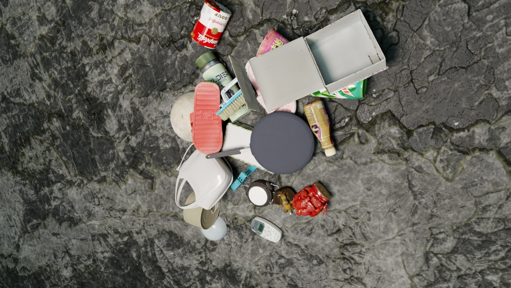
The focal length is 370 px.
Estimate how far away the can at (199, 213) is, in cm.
130.6
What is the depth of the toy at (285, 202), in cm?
119.6
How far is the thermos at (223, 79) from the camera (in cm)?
116.5
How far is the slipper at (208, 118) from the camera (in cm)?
115.6
